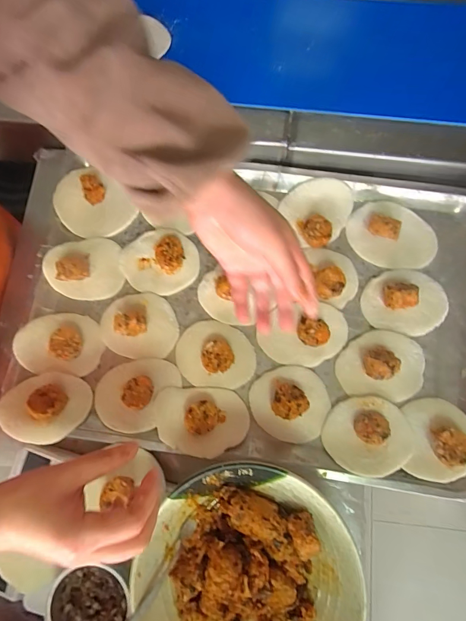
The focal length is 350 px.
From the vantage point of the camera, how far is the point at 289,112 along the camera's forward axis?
1.528ft

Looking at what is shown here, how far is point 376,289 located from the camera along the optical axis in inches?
18.27

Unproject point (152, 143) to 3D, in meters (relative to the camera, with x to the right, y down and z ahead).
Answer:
(-0.057, -0.118, 0.242)

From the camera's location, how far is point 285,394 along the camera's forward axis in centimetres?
42.6

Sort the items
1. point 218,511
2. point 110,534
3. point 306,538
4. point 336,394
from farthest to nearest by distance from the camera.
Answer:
point 336,394
point 218,511
point 306,538
point 110,534

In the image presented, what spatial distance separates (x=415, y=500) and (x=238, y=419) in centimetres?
89.3

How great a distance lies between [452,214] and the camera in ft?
1.549

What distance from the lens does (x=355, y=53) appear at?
0.550 m

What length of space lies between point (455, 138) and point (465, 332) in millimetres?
250

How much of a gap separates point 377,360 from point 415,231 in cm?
18.6

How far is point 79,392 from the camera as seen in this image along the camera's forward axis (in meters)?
0.449

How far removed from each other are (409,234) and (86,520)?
1.556ft

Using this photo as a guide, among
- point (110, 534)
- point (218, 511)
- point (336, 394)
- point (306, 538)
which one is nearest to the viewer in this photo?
point (110, 534)

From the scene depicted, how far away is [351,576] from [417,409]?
196 millimetres

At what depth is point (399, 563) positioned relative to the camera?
1.111 meters

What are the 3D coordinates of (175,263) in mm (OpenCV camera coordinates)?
(-76, -63, 460)

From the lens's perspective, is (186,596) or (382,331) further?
(382,331)

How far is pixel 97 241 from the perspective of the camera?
0.480 meters

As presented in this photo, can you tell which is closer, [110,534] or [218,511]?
[110,534]

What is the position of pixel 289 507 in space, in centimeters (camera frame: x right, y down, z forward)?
(6.1, 21.1, 38.8)

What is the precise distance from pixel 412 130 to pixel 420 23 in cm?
19.1

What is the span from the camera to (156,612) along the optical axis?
35.8cm
